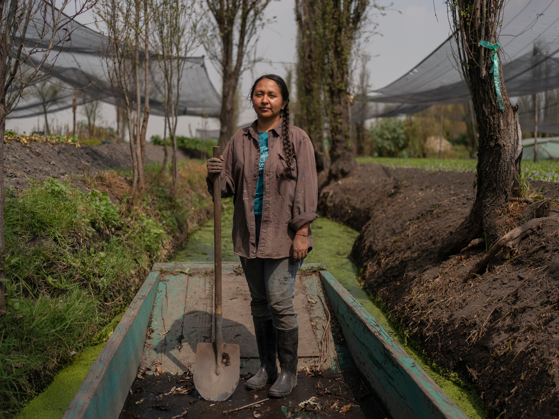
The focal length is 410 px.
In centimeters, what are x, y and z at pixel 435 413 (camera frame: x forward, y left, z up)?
(144, -54, -70)

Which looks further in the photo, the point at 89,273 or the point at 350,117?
the point at 350,117

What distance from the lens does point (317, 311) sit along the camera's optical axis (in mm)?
2906

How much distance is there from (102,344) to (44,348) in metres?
0.44

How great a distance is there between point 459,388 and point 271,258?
1207 millimetres

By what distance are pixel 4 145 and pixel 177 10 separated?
2.80 m

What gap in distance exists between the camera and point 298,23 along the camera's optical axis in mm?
12772

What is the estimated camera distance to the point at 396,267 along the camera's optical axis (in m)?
3.63

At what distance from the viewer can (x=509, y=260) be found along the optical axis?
2.61 m

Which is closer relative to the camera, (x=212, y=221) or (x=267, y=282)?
(x=267, y=282)

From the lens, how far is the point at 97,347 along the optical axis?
2.54 metres

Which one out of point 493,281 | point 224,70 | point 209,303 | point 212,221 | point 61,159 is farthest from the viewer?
point 224,70

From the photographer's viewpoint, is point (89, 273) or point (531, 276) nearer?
point (531, 276)

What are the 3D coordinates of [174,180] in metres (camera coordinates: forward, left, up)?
(6.01, 1.53, 0.42)

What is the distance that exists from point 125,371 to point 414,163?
1072 centimetres

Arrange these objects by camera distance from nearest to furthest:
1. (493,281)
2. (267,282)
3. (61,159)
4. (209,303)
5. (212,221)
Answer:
(267,282) → (493,281) → (209,303) → (61,159) → (212,221)

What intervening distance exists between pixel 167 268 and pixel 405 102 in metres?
10.4

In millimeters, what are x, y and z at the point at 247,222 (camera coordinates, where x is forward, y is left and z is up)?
(2071, 159, -67)

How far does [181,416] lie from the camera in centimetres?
195

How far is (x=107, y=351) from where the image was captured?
1.85 meters

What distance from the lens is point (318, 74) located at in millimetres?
10530

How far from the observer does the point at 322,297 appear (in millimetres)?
3042

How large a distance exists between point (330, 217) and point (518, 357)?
612 centimetres
